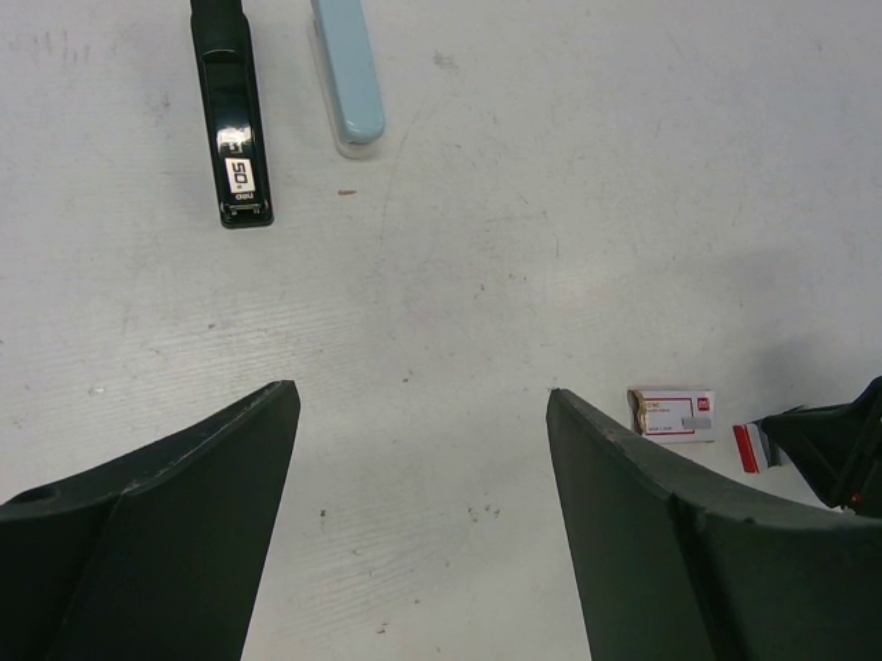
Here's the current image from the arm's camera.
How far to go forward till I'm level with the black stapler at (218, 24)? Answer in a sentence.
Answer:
The axial distance from the jaws to the black stapler at (218, 24) is 9.7 inches.
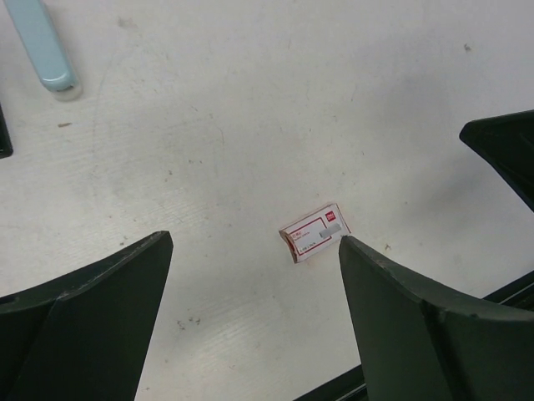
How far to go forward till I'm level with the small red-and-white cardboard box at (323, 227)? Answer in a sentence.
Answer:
The axial distance from the jaws to the small red-and-white cardboard box at (323, 227) is 5.0 inches.
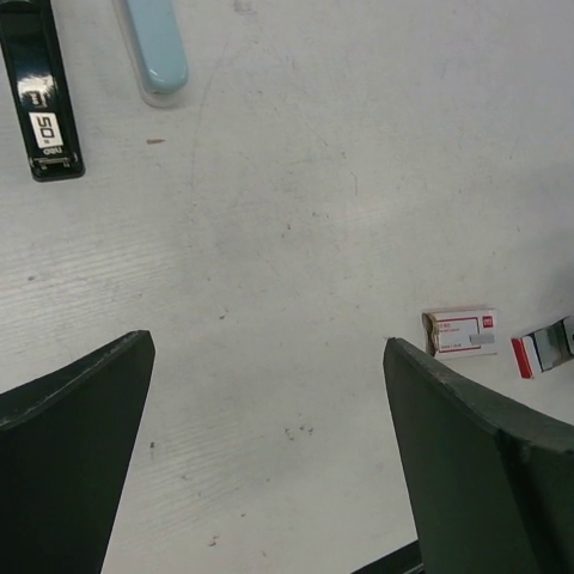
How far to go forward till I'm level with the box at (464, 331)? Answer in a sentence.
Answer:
The axial distance from the jaws to the box at (464, 331) is 5.5 inches.
